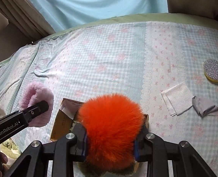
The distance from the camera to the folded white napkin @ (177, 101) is 13.6 inches.
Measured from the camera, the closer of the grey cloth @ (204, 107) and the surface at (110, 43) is the grey cloth @ (204, 107).
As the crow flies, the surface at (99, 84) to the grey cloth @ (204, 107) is 16.5 inches.
